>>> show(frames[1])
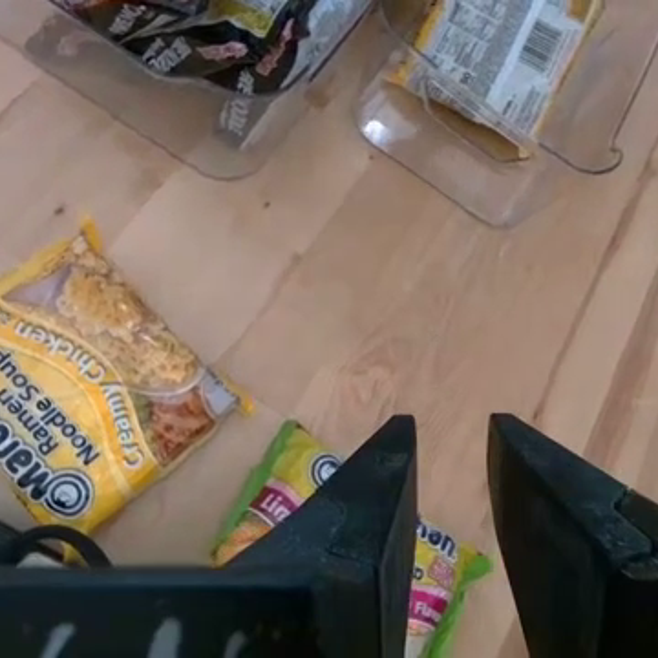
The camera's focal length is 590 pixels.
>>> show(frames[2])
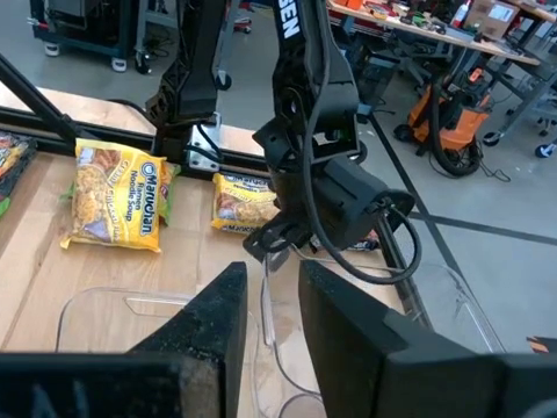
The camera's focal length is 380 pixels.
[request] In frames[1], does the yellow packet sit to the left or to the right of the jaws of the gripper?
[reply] Left
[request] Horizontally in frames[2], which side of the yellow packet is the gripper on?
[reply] Right
